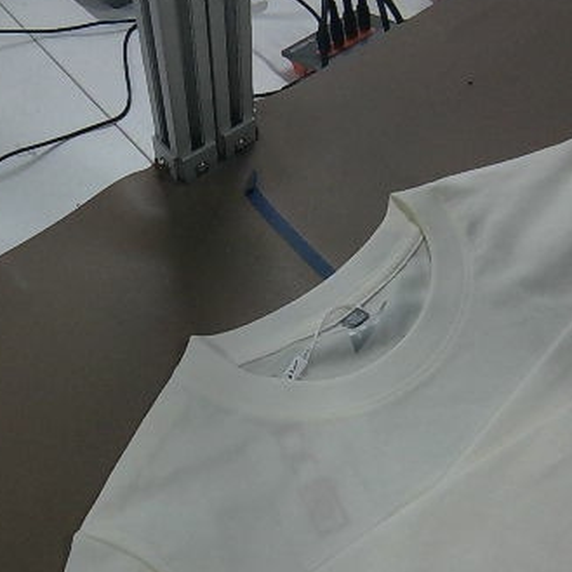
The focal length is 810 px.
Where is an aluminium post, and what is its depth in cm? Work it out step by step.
Position in the image: (190, 53)
Edge pixels: (143, 57), (251, 52)
Size in the image = sqrt((251 - 143)^2 + (57 - 52)^2) = 108 px
Actual size: about 6.7 cm
Distance = focal length * actual size / size in the image = 810 * 6.7 / 108 = 50.2 cm
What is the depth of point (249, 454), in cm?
44.7
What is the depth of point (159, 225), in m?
0.529
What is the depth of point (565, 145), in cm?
54.6
